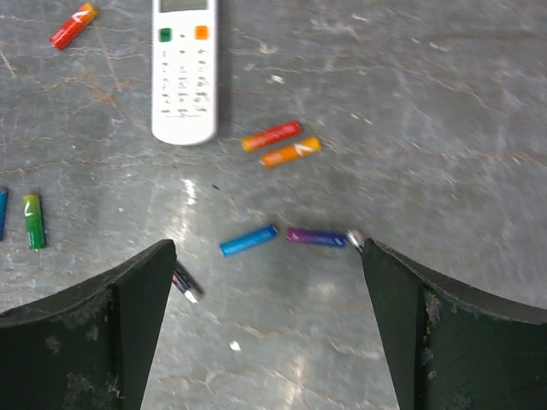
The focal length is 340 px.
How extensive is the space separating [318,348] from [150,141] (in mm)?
201

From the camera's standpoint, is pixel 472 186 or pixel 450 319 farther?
pixel 472 186

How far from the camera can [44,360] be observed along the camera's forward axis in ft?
0.210

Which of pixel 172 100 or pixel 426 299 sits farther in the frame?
pixel 172 100

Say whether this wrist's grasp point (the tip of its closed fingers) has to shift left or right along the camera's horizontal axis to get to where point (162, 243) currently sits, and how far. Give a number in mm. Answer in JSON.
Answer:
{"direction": "left", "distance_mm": 43}

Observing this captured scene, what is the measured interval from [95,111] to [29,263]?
0.131 m

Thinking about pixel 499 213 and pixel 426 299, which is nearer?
pixel 426 299

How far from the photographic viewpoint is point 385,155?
0.245 metres

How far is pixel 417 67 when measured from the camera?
0.244 m

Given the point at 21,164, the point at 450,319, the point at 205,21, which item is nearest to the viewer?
the point at 450,319

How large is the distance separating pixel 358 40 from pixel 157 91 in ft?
0.497

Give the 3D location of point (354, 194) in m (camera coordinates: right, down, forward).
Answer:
(0.060, -0.008, 0.246)

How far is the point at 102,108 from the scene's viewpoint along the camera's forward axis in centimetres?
25.9

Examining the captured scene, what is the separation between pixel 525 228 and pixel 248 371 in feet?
0.745

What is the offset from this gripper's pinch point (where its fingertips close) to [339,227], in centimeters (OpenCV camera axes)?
(5.2, -0.2, 9.7)

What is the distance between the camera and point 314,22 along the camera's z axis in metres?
0.249

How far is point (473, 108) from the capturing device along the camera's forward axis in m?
0.241

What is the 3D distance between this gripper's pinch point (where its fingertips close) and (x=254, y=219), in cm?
10.2

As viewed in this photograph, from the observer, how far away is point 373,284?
0.444ft

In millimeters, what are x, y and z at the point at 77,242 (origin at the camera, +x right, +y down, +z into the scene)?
(-152, 29, 259)

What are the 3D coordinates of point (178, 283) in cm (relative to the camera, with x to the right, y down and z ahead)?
(-6.9, 5.7, 24.7)

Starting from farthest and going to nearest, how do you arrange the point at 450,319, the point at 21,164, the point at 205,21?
the point at 21,164, the point at 205,21, the point at 450,319

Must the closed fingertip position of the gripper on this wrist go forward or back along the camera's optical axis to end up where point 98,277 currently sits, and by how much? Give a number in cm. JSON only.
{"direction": "back", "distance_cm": 4.7}

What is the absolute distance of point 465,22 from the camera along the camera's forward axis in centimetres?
24.2

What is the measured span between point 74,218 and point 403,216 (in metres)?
0.251

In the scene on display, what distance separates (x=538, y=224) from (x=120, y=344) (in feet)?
0.905

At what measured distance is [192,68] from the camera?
232mm
